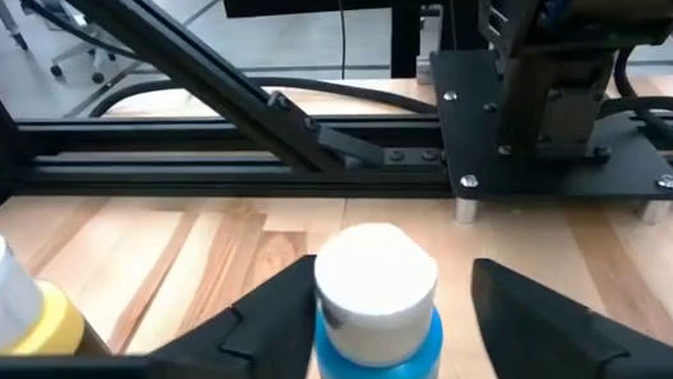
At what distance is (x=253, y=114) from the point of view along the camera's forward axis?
9.29 inches

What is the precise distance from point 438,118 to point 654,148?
13.1 centimetres

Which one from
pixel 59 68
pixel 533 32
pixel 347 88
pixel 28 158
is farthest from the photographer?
pixel 59 68

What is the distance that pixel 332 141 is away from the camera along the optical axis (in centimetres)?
24.8

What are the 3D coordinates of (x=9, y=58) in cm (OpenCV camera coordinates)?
(-214.0, -85.8, 288.7)

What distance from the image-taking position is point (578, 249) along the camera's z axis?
0.692ft

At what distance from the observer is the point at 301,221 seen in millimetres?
251

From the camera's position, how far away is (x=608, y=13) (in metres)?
0.180

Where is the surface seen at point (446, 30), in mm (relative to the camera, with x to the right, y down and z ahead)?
(154, -222, 583)

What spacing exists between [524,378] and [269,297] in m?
0.051

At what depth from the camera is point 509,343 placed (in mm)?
82

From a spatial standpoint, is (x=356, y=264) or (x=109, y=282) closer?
(x=356, y=264)

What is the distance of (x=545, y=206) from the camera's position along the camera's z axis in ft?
0.787

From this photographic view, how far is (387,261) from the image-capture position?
0.299 feet

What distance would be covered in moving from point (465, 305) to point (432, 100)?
0.209 meters

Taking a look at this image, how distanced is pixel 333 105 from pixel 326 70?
2.197m

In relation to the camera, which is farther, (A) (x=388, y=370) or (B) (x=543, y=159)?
(B) (x=543, y=159)
